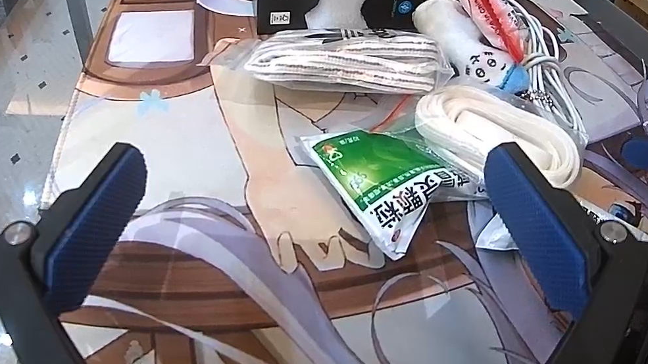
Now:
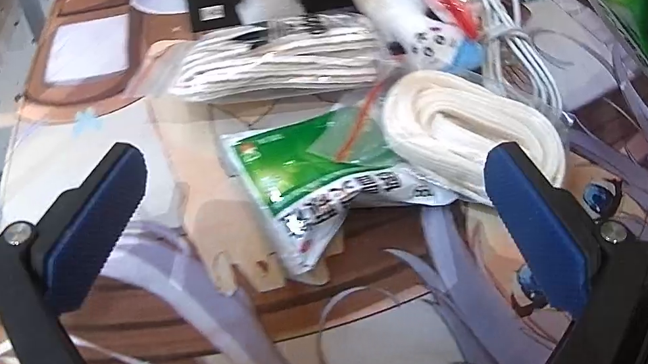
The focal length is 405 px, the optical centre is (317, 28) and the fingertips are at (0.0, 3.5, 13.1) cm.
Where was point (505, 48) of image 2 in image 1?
[544, 77]
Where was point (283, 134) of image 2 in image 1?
[361, 136]
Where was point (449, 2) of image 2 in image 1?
[501, 28]
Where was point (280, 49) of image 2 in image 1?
[351, 48]
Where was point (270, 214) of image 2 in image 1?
[358, 205]
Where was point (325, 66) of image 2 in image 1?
[390, 69]
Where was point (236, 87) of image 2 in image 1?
[307, 74]
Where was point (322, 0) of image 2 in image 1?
[383, 21]
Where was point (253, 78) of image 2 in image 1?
[323, 68]
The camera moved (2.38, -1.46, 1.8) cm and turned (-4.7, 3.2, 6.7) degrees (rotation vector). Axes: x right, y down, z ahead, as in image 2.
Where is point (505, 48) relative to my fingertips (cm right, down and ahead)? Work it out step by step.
In image 1: (544, 77)
Lens distortion: too large to triangulate
Estimated depth ≈ 21.8 cm
Right of the camera ≈ 11.0 cm
Down from the camera ≈ 1.1 cm
Offset = (right, down, depth) - fingertips = (11.0, 1.1, 21.8) - (0.0, 3.5, 13.1) = (11.0, -2.4, 8.7) cm
Is that point where the fingertips would close? no
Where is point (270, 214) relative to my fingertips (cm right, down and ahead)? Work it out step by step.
In image 1: (358, 205)
Lens distortion: too large to triangulate
Estimated depth ≈ 14.1 cm
Right of the camera ≈ -1.8 cm
Down from the camera ≈ 7.0 cm
Offset = (right, down, depth) - fingertips = (-1.8, 7.0, 14.1) - (0.0, 3.5, 13.1) = (-1.8, 3.5, 1.0) cm
Is that point where the fingertips would close? no
